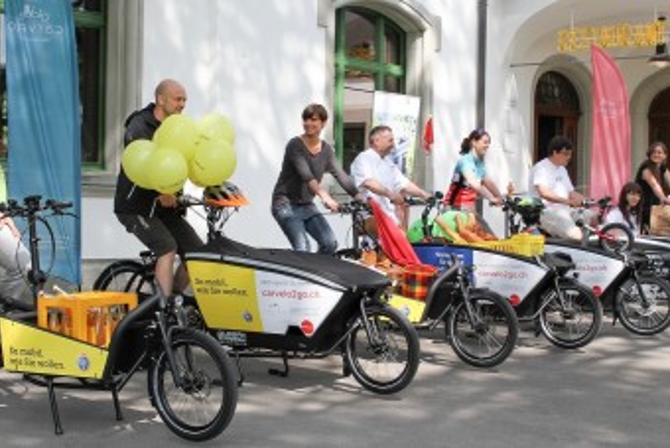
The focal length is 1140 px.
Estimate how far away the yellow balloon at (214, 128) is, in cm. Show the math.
Edges: (198, 129), (235, 129)
True size ≈ 20.2 cm
Size in pixels = 235 − 198 = 37 px
Distance = focal length × true size ÷ size in pixels = 1140 × 20.2 ÷ 37 = 622.4 cm
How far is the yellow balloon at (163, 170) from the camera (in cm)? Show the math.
Edges: (165, 147), (165, 194)
True size ≈ 24.4 cm
Size in pixels = 194 − 147 = 47 px
Distance = focal length × true size ÷ size in pixels = 1140 × 24.4 ÷ 47 = 591.8 cm
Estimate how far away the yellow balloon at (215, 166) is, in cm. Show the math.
Edges: (188, 163), (237, 163)
True size ≈ 26.0 cm
Size in pixels = 237 − 188 = 49 px
Distance = focal length × true size ÷ size in pixels = 1140 × 26.0 ÷ 49 = 604.9 cm
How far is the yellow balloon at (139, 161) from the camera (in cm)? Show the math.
Edges: (142, 139), (142, 187)
True size ≈ 25.0 cm
Size in pixels = 187 − 139 = 48 px
Distance = focal length × true size ÷ size in pixels = 1140 × 25.0 ÷ 48 = 593.8 cm
